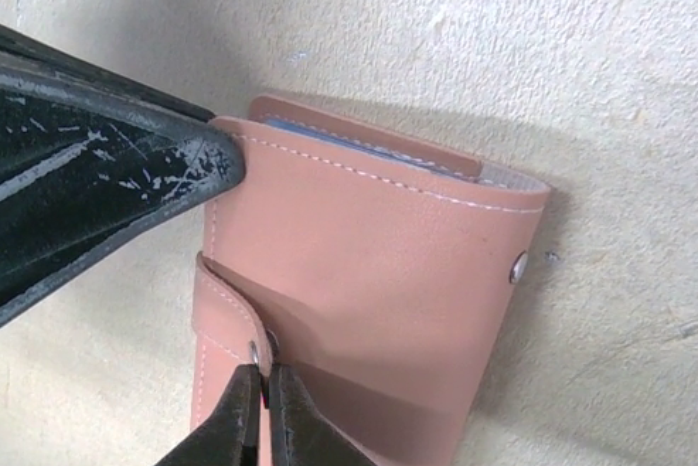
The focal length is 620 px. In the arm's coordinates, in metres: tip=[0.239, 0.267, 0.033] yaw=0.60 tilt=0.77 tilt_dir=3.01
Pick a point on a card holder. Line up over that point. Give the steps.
Card holder: pixel (367, 238)
Where the gripper would land: (322, 337)
Offset right in the image ≈ 0.021 m
Offset up in the image ≈ 0.036 m
Image right, in the arm's axes = (cos(yaw), sin(yaw)) = (cos(0.60), sin(0.60)) = (0.825, 0.565)
Image up, in the arm's axes = (-sin(yaw), cos(yaw)) = (-0.565, 0.825)
Move = offset right · image right + offset up · image up = 0.021 · (0.825, 0.565) + 0.036 · (-0.565, 0.825) = (-0.003, 0.042) m
New position = tip + move = (0.239, 0.267) + (-0.003, 0.042) = (0.236, 0.309) m
Length of the move = √((-0.003)² + 0.042²) = 0.042 m
Already lined up (within 0.02 m)? 0.042 ≥ 0.02, so no
